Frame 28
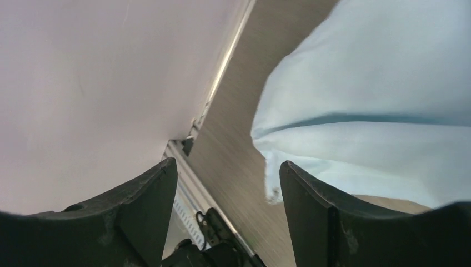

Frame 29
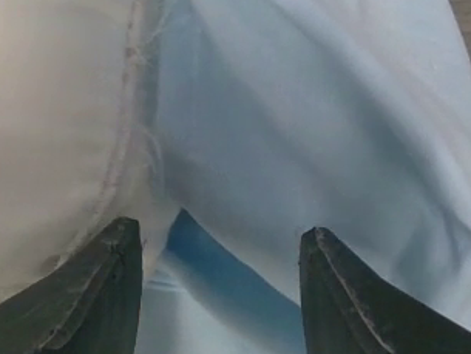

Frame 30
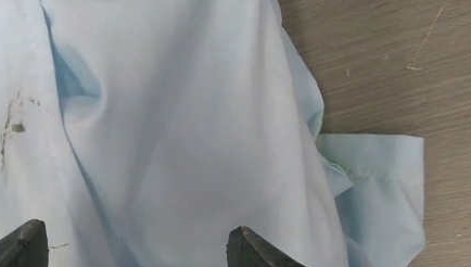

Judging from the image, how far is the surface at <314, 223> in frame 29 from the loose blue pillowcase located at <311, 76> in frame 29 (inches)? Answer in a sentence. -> The loose blue pillowcase located at <311, 76> in frame 29 lies at a distance from the surface at <314, 223> in frame 29 of about 1.4in.
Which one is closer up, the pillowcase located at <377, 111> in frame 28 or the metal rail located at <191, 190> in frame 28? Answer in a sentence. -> Between the pillowcase located at <377, 111> in frame 28 and the metal rail located at <191, 190> in frame 28, the one closer to the camera is the pillowcase.
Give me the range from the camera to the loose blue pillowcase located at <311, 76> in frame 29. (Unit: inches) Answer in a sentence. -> From the lens, the loose blue pillowcase located at <311, 76> in frame 29 is about 5.7in away.
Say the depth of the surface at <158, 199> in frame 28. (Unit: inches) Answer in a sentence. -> Seen from the camera, the surface at <158, 199> in frame 28 lies at a depth of 4.4in.
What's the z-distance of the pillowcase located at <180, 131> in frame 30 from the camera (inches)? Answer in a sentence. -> The depth of the pillowcase located at <180, 131> in frame 30 is 7.6in.
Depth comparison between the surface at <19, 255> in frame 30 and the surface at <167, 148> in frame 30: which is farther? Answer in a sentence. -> Between the surface at <19, 255> in frame 30 and the surface at <167, 148> in frame 30, the more distant from the lens is the surface at <167, 148> in frame 30.
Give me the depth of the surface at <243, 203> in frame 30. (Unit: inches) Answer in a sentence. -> The z-distance from the camera to the surface at <243, 203> in frame 30 is 7.9in.
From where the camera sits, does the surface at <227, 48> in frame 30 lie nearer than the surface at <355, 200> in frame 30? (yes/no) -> yes
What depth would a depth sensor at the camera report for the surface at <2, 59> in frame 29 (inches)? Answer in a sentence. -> The depth of the surface at <2, 59> in frame 29 is 4.8in.
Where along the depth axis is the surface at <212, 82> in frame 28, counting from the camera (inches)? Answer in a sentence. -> The camera sees the surface at <212, 82> in frame 28 at a depth of 20.4in.
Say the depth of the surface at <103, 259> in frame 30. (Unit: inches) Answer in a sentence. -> The distance between the lens and the surface at <103, 259> in frame 30 is 6.8in.
